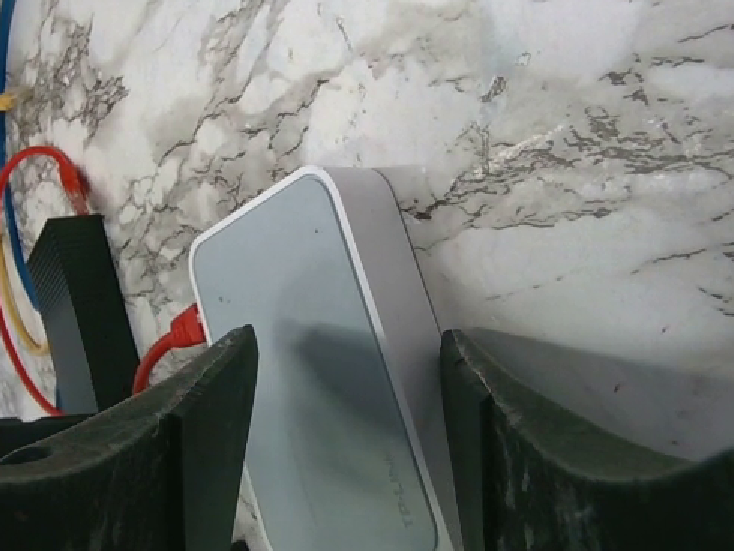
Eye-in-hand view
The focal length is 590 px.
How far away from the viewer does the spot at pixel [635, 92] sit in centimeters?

Approx. 11.1 cm.

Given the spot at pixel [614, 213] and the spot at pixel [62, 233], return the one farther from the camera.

The spot at pixel [62, 233].

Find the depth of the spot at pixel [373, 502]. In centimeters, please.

Approx. 14.7 cm.

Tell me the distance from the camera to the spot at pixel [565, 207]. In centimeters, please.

Approx. 12.5 cm.

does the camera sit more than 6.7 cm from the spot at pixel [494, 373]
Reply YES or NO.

YES.

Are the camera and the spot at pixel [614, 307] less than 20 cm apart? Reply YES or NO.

YES.

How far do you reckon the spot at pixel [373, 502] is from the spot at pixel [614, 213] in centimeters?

Approx. 8.9 cm.

